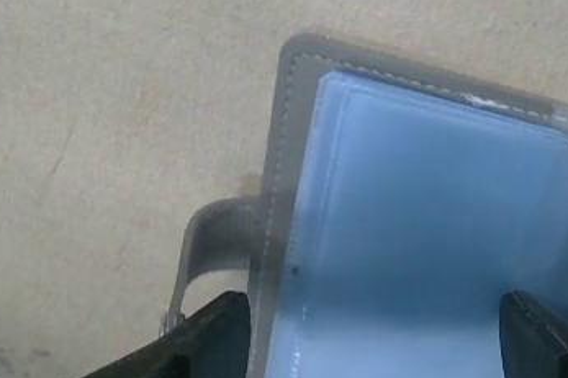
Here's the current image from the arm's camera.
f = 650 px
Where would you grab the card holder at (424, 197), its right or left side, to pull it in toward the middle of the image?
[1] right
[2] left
[2] left
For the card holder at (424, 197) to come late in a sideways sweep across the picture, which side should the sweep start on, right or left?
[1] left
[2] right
[1] left
